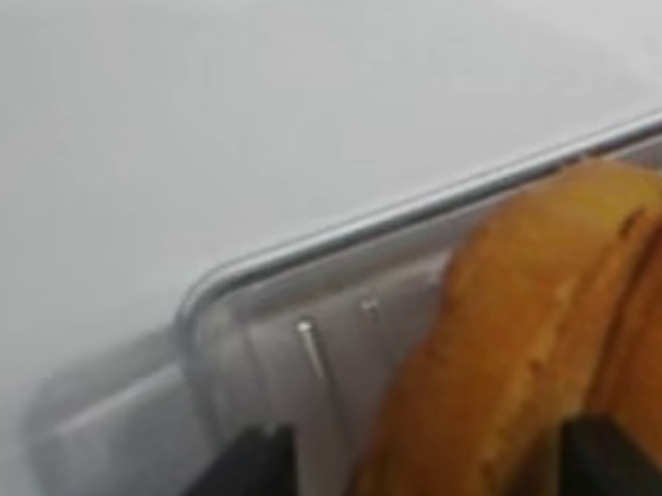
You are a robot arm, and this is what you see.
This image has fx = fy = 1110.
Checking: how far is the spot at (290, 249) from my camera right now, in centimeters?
Roughly 18.9 centimeters from the viewpoint.
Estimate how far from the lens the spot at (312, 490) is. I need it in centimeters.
Close to 19.1 centimeters.
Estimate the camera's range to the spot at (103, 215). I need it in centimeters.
It's roughly 18.7 centimeters from the lens.
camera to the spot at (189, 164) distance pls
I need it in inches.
Somewhere near 7.4 inches.
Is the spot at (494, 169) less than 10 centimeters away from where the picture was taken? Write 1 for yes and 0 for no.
0
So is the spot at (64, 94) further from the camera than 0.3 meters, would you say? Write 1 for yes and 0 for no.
0
